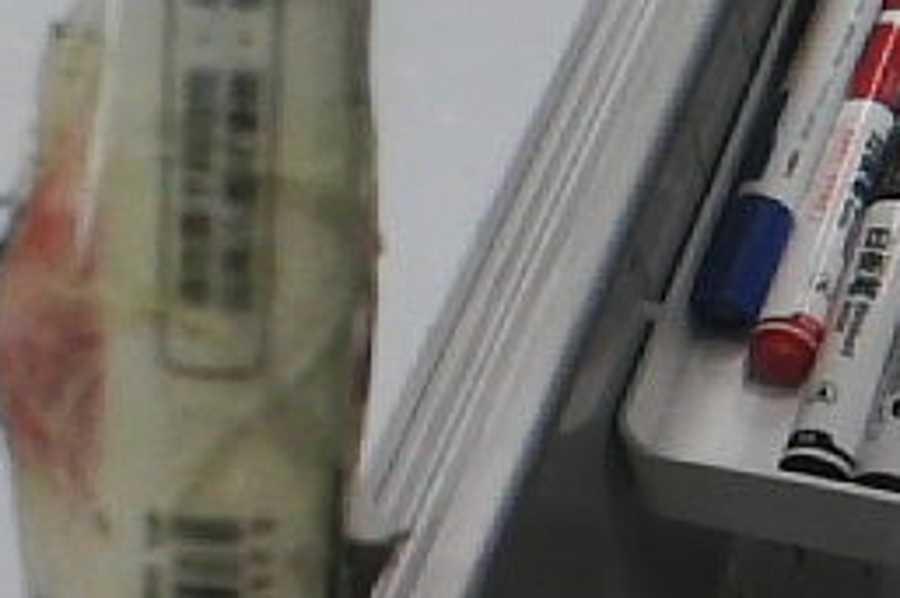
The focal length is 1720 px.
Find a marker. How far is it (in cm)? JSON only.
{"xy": [232, 264], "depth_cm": 8.5}
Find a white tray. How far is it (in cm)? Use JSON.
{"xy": [835, 512], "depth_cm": 36.8}
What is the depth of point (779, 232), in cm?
41.0
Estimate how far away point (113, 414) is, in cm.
8.9
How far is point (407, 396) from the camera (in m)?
0.221
